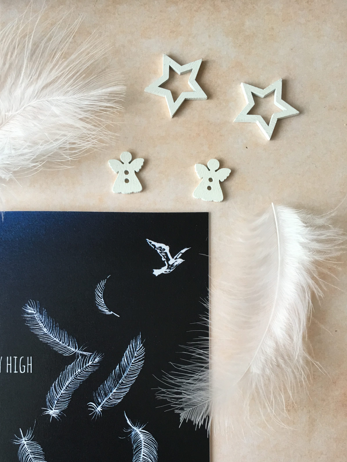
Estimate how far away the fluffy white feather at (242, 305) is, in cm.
22.2
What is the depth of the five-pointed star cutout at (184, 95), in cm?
23.5
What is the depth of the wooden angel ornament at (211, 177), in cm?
23.3
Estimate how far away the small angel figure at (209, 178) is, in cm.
23.3
